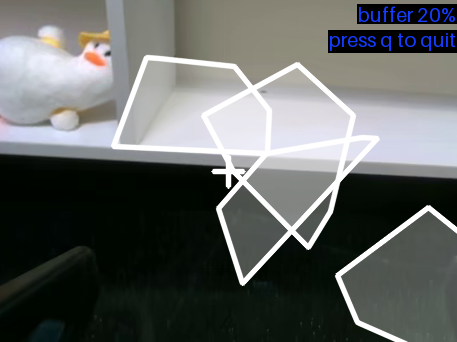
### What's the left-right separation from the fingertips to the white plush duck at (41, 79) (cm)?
My estimate is 20.3 cm to the left.

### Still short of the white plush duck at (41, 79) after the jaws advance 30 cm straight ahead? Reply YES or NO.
NO

